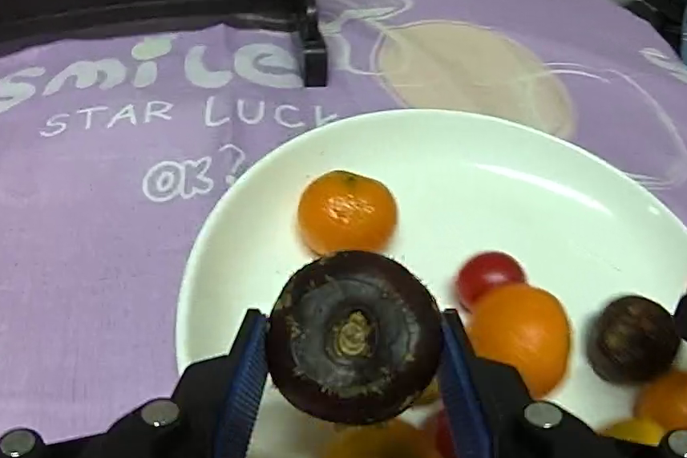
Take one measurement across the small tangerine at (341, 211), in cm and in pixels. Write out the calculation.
Real size: about 4.3 cm
Edge pixels: (296, 215), (396, 208)
Apparent size = sqrt((396 - 296)^2 + (215 - 208)^2) = 100 px
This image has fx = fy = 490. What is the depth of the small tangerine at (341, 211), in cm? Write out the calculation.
Depth = focal length * real size / apparent size = 490 * 4.3 / 100 = 21.1 cm
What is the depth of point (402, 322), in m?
0.108
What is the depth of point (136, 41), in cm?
35.0
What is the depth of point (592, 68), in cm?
39.1
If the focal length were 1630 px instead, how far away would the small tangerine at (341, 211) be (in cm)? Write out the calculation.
Depth = focal length * real size / apparent size = 1630 * 4.3 / 100 = 70.1 cm
